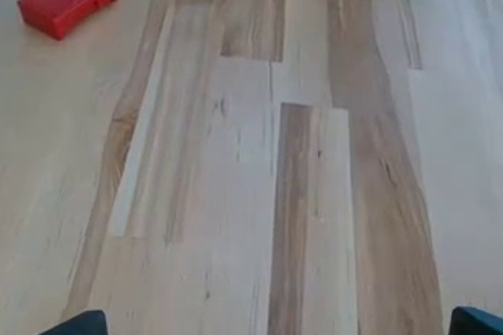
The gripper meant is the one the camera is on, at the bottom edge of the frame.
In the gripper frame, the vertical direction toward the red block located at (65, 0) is up.
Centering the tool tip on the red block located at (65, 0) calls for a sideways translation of 133 mm left.
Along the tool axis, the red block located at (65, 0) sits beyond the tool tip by 275 mm.
